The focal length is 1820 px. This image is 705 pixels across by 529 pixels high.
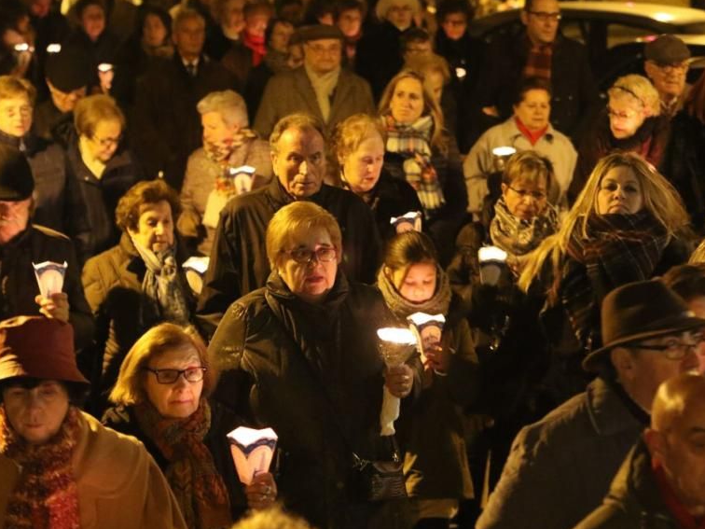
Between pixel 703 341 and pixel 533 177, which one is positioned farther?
pixel 533 177

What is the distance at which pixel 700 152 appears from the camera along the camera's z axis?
11115 mm

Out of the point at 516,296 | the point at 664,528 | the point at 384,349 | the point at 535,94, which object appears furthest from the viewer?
the point at 535,94

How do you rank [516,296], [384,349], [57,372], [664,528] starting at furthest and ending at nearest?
[516,296], [384,349], [57,372], [664,528]

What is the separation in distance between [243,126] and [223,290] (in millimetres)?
2440

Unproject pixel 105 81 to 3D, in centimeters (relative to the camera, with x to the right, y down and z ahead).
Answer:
(-179, -133, 1320)

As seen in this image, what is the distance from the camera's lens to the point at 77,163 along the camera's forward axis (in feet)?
34.0

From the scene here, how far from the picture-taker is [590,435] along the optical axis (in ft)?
16.3

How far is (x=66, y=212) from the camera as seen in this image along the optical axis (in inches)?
401

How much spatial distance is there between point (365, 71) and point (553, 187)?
17.5ft

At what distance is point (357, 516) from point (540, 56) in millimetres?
7541

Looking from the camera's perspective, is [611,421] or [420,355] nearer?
[611,421]

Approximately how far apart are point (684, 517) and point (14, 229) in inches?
160

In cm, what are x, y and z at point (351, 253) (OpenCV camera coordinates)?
(-1, -5, 821)

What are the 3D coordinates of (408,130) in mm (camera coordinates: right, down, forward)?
(325, -774, 10527)

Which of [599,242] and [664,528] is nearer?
[664,528]

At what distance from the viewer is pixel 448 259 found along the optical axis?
33.3 ft

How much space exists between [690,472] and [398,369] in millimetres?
1940

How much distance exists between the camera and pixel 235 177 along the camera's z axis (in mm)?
9293

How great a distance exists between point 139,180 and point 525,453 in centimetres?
586

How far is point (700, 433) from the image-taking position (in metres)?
4.47

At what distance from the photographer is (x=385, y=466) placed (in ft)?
20.9

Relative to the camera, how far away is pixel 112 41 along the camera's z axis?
15.3m
